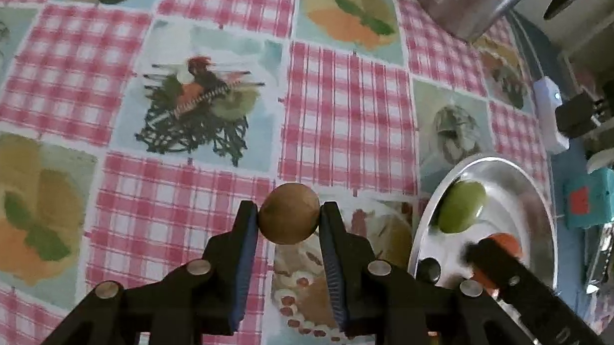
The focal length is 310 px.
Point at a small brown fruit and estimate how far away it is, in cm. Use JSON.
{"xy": [290, 212], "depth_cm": 11.0}
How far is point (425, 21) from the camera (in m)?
0.332
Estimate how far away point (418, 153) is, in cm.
25.5
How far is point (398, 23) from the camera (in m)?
0.310
